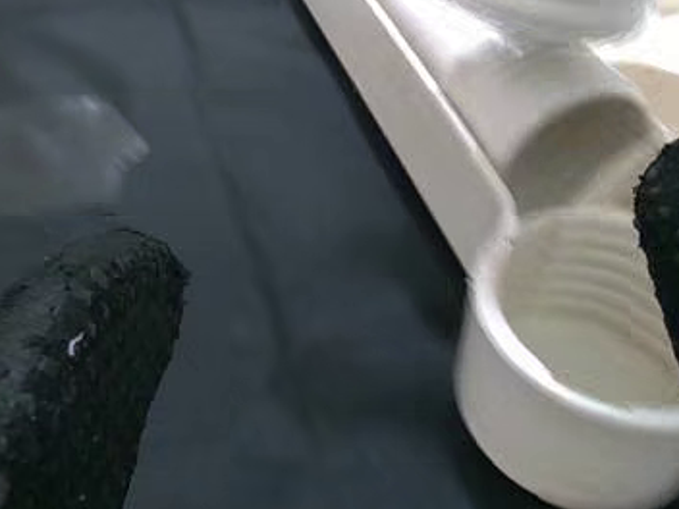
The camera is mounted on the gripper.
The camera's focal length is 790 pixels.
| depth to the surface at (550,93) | 7 inches |
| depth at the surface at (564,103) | 7 inches |
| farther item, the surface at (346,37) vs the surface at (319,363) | The surface at (346,37) |
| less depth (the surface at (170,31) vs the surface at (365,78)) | The surface at (365,78) |
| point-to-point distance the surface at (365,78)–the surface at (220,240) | 3 inches |
